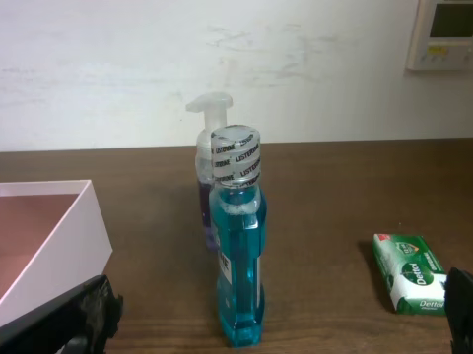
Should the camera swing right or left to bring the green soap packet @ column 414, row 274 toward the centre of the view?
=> right
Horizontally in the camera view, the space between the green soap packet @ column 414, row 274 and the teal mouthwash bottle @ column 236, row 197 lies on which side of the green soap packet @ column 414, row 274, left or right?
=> left
